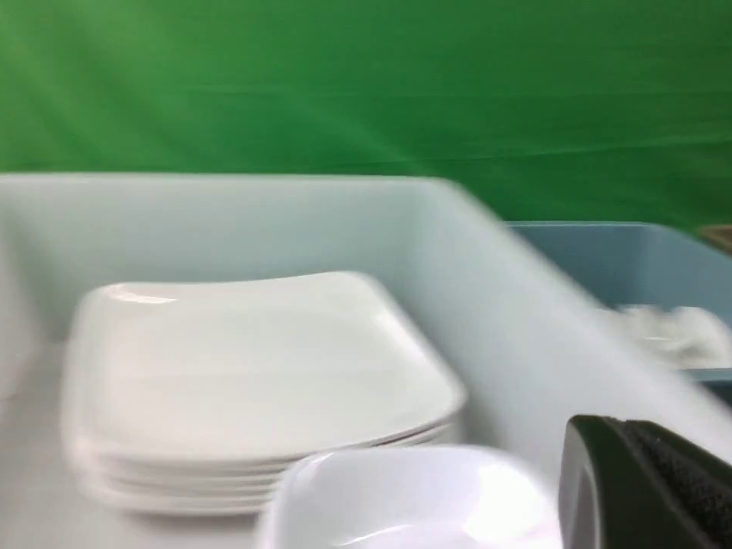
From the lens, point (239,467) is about 37 cm away.
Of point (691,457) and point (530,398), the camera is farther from point (530,398).
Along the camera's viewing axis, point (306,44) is 60 cm out.
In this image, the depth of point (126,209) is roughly 57 cm.
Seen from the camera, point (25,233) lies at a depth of 55 cm.
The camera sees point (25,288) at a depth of 54 cm.
